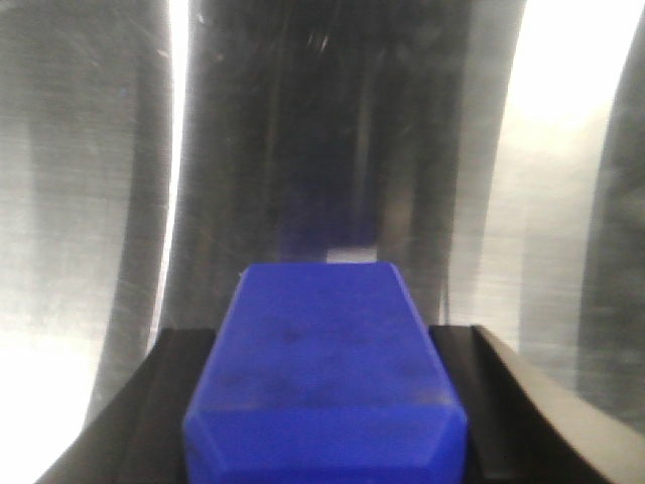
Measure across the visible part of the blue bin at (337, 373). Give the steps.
Real size ≈ 3.7 cm
Edges: (203, 373), (445, 373)
Apparent size = 445 - 203 = 242 px
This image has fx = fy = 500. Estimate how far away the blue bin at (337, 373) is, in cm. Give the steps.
Depth = focal length × real size / apparent size = 500 × 3.7 / 242 = 7.6 cm
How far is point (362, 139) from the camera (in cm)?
18.4
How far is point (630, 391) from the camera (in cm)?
19.7
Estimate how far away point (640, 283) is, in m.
0.191
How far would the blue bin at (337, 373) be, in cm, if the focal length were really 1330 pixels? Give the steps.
Depth = focal length × real size / apparent size = 1330 × 3.7 / 242 = 20.3 cm
